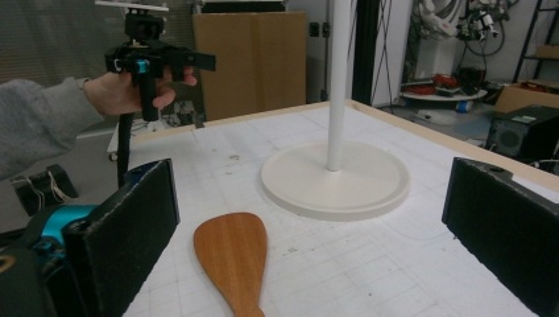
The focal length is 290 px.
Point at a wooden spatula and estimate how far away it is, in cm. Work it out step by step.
Position in the image: (230, 237)
Endpoints: (202, 264), (264, 264)
Size in pixels = 264 - 202 = 62 px
Actual size ~ 5.8 cm
Distance from the camera = focal length * actual size / size in pixels = 290 * 5.8 / 62 = 27.1 cm
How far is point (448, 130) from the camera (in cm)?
228.9
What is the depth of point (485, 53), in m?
3.023
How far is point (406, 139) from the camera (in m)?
0.522
